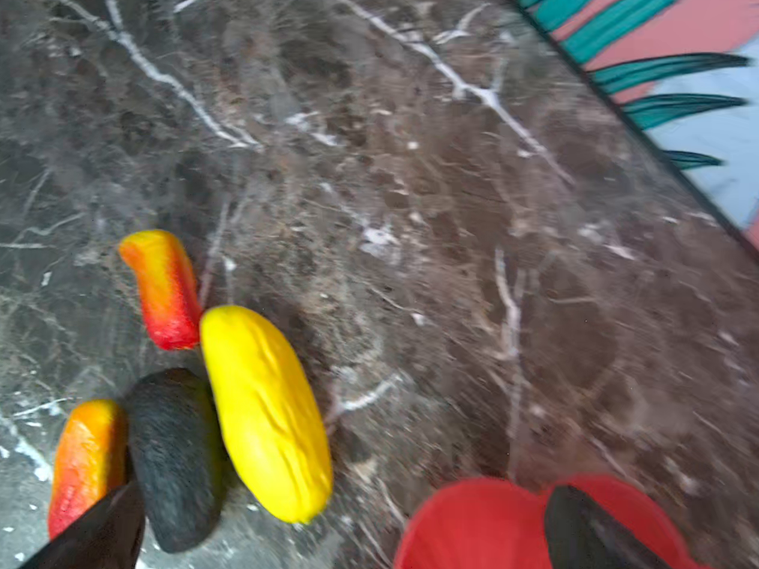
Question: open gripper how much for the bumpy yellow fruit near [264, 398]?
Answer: 2.1 inches, roughly.

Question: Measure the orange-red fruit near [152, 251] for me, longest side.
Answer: Around 3.0 inches long.

